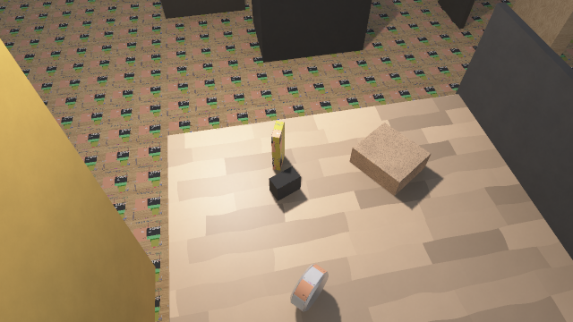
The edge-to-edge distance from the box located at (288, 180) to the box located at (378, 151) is 14.7 cm.
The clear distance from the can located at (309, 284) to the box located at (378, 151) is 26.6 cm.
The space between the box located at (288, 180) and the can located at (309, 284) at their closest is 18.9 cm.
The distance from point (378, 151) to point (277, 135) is 24.6 cm.
